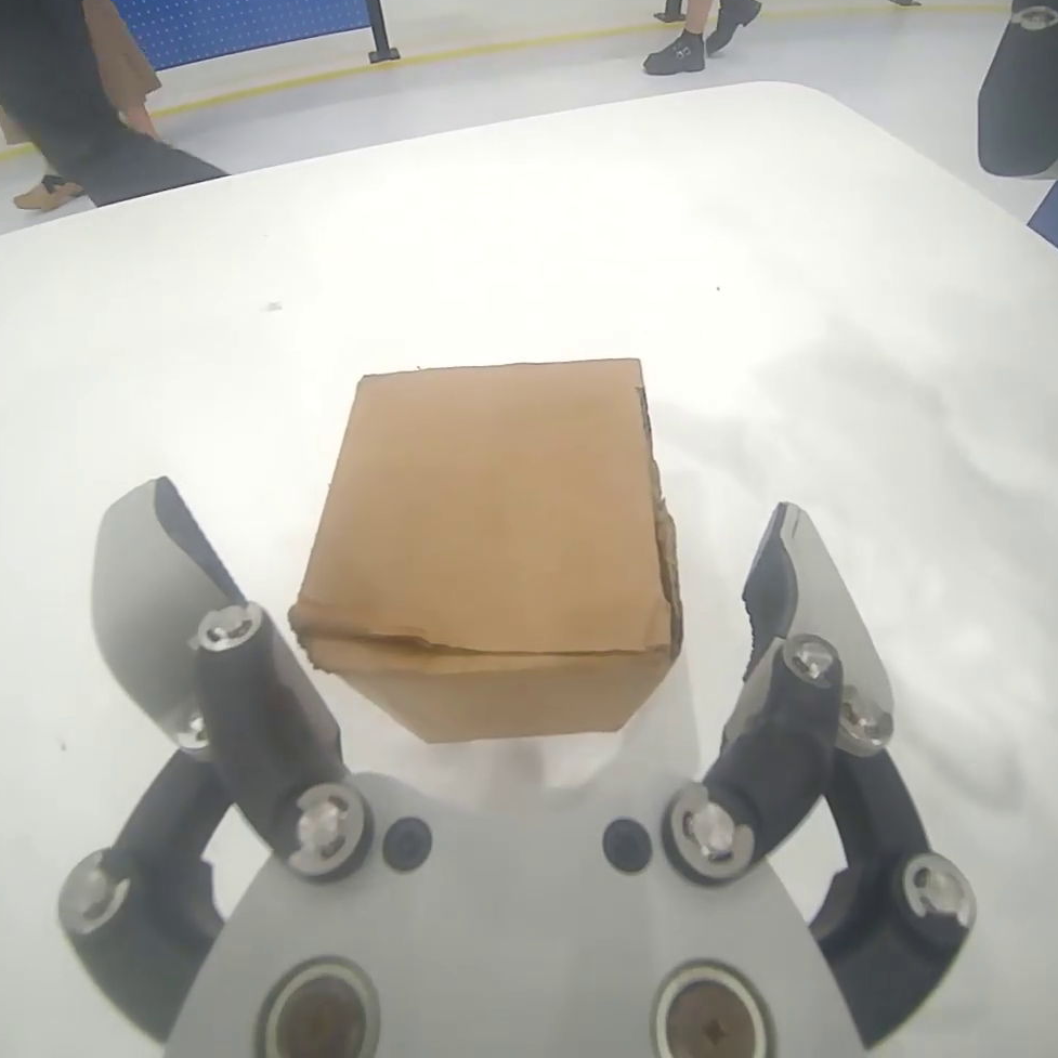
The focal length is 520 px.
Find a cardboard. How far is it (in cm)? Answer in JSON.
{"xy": [493, 575], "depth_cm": 10.3}
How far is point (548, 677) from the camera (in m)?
0.099
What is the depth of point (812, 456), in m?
0.226
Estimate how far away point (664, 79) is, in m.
2.216
